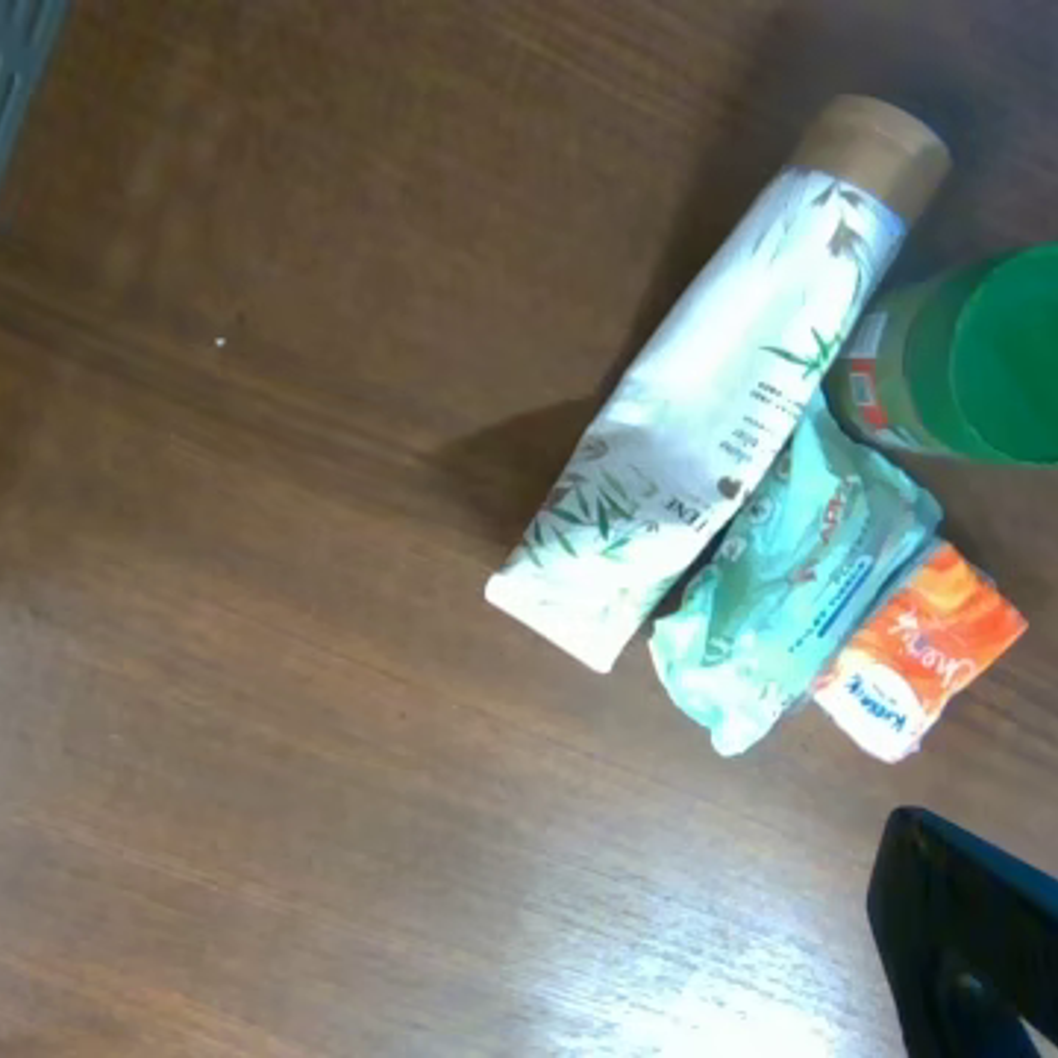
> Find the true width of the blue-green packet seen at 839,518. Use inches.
2.3 inches wide.
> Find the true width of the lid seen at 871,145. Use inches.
1.1 inches wide.
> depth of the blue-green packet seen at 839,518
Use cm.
33.0 centimetres.
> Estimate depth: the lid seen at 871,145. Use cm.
Close to 30.6 centimetres.
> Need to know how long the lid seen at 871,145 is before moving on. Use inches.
around 1.8 inches
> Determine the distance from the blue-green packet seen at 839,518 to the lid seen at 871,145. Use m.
0.123 metres or so.
